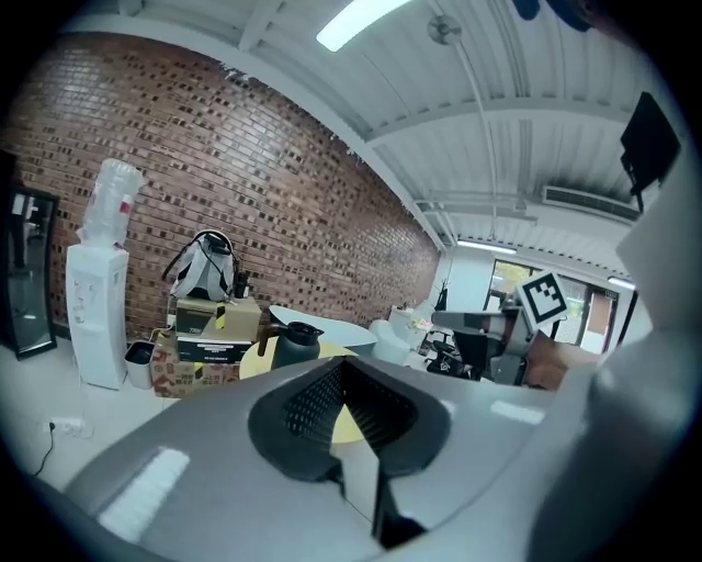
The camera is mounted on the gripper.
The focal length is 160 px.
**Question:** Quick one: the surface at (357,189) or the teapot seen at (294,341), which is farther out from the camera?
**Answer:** the surface at (357,189)

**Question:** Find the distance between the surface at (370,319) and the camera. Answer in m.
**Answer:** 2.489 m

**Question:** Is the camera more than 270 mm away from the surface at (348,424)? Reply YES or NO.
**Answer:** YES

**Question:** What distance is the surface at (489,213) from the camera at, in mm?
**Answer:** 2093 mm

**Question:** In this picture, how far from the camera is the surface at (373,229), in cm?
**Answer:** 206.6 cm

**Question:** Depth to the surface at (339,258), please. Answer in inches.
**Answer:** 71.1 in

